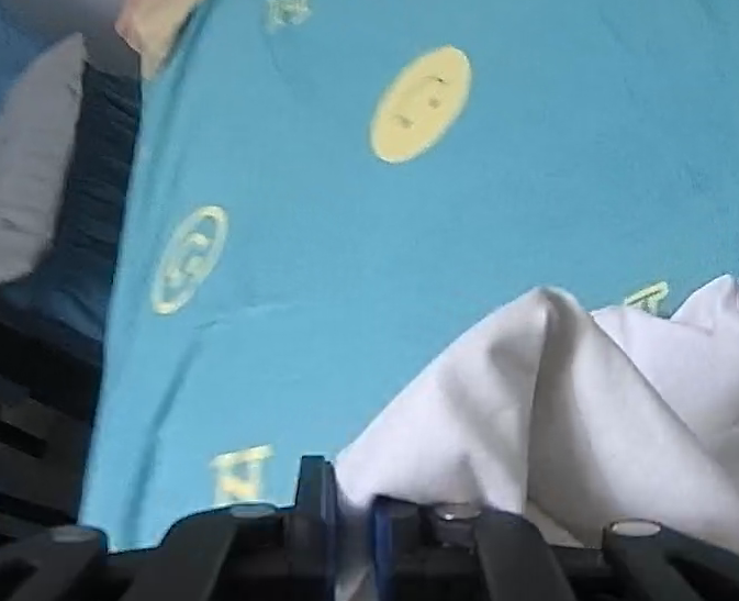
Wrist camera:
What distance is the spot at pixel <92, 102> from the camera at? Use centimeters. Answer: 107.9 centimeters
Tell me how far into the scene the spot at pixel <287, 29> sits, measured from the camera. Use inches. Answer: 22.8 inches
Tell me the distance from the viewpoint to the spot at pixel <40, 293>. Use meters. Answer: 0.964 meters
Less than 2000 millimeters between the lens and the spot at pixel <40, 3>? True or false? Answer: true
